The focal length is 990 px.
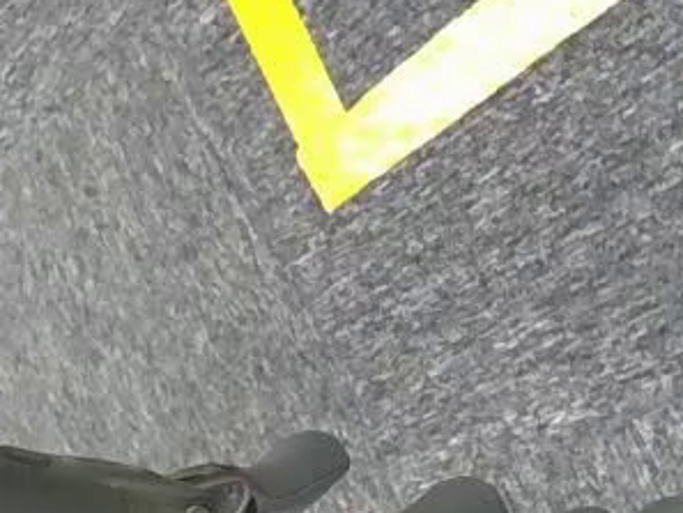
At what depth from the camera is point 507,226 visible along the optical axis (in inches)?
28.94

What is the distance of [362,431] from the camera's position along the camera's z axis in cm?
84.9

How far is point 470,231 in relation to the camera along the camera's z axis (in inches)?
29.80

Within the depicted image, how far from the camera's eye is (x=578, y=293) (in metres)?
0.707

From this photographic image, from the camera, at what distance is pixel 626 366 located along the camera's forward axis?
690mm

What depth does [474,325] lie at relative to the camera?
0.764 metres

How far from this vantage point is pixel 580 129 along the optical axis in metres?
0.688

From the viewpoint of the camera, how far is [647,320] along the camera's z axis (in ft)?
2.217

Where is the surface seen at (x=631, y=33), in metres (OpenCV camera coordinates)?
(0.195, -0.150, 0.657)

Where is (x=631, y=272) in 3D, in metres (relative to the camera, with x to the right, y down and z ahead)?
(0.203, 0.011, 0.679)

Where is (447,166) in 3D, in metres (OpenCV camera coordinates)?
(0.083, -0.068, 0.760)

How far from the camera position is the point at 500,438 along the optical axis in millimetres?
765
